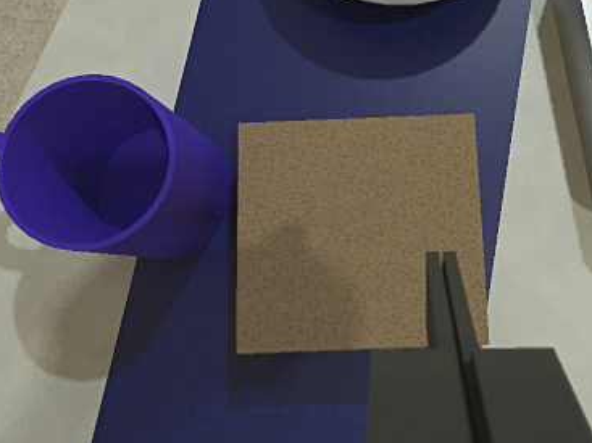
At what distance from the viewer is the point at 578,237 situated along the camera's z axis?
0.953ft

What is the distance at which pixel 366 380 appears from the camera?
0.306 meters

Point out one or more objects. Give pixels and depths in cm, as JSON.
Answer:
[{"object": "mug", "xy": [108, 171], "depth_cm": 34.6}, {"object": "box", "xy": [352, 229], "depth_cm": 27.6}]

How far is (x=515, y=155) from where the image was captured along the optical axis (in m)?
0.303

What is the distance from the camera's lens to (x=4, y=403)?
34.6 centimetres

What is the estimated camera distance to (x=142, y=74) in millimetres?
354
